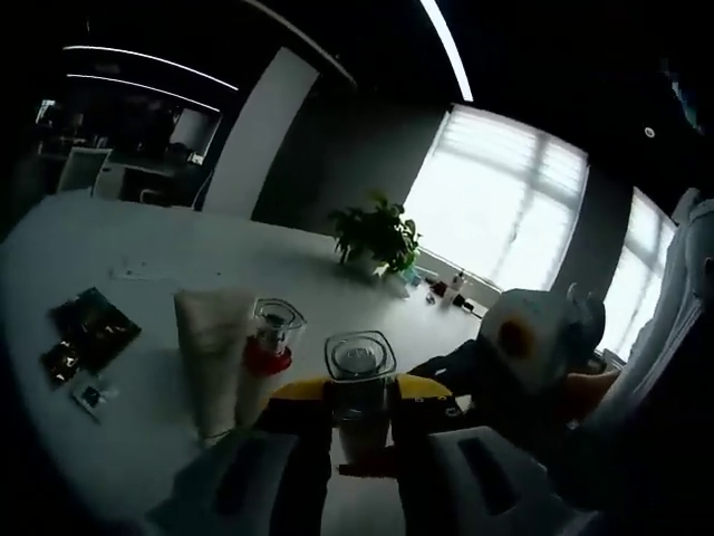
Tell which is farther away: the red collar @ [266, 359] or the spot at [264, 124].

The spot at [264, 124].

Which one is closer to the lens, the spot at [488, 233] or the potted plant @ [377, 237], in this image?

The potted plant @ [377, 237].

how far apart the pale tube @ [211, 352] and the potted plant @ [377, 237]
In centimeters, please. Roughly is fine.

86 cm.

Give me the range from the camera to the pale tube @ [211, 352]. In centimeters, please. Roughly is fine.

12 cm.

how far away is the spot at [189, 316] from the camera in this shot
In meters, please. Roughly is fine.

0.10 m.

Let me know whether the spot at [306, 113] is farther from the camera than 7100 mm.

No.

